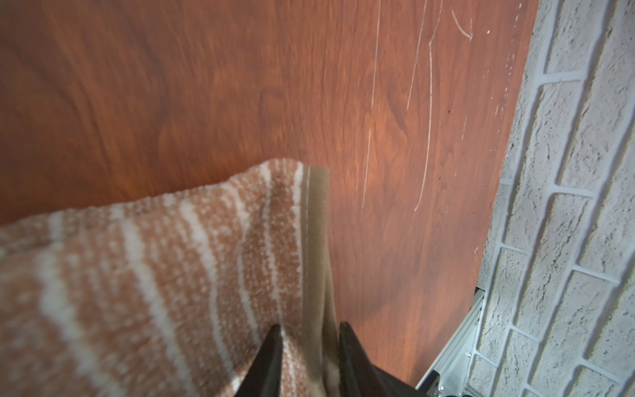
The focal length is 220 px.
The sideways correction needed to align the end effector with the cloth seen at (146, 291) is 5.1 cm to the left.
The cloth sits 6.8 cm from the camera.
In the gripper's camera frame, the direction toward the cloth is up.
